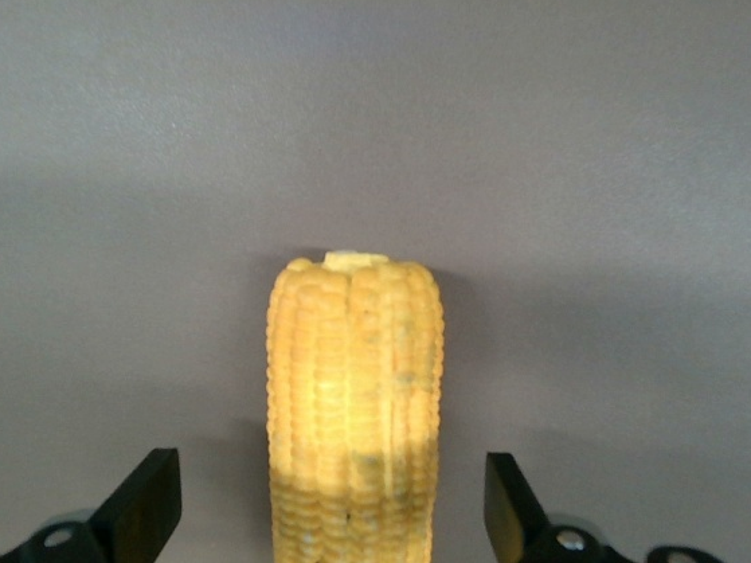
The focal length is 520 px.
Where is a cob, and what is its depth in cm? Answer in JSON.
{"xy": [355, 319], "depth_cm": 13.3}
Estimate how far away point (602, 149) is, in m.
0.167
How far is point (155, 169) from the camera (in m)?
0.171
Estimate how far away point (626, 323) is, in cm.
17.4
